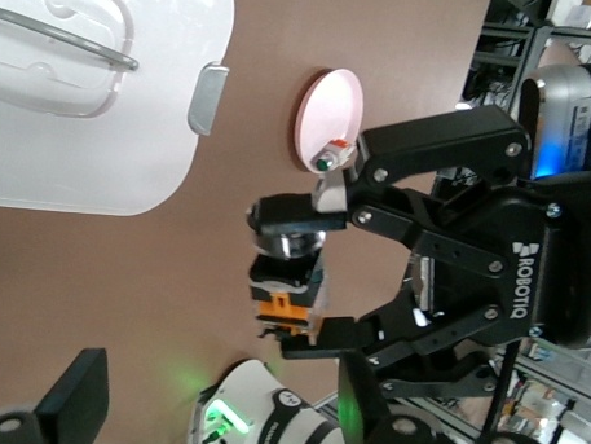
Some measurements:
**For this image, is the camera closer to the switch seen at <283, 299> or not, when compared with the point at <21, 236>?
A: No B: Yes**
B

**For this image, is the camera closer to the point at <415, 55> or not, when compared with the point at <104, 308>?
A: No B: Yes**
A

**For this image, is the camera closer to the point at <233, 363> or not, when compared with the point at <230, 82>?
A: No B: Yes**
A

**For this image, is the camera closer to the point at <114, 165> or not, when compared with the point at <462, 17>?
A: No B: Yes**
B

